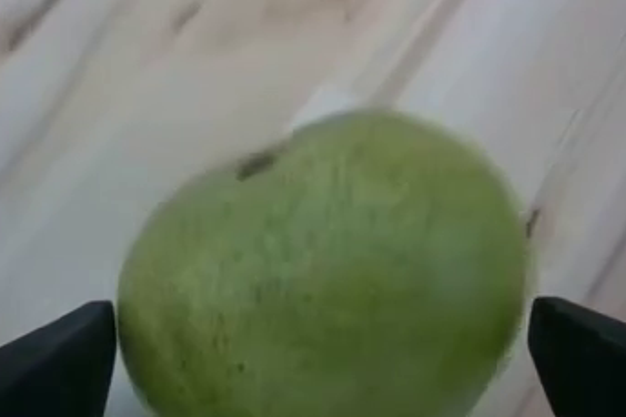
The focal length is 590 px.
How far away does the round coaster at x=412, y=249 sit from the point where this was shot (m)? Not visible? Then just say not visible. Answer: not visible
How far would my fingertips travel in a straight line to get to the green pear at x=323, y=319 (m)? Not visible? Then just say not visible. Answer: 0.013 metres
